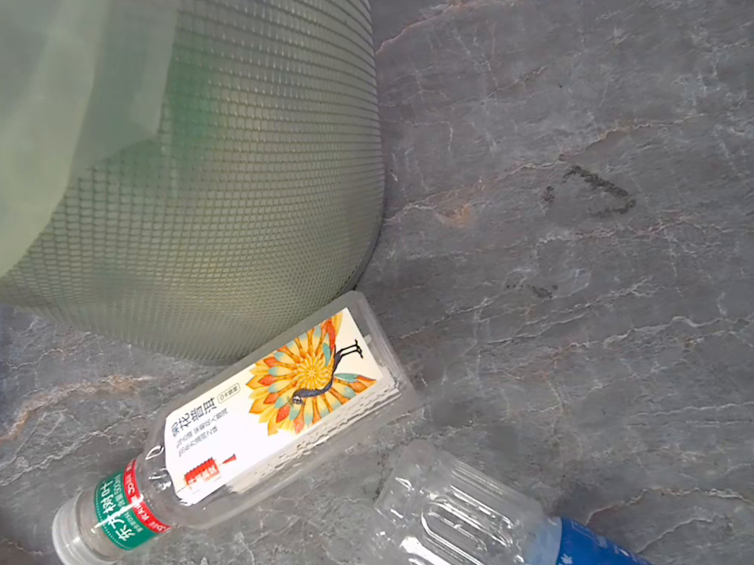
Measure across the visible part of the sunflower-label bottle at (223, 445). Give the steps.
Actual size ~ 20.4 cm
Edges: (55, 549), (388, 345)
Apparent size = sqrt((388 - 55)**2 + (549 - 345)**2) = 391 px
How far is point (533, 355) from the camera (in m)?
0.288
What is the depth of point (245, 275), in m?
0.228
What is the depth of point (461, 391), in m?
0.292
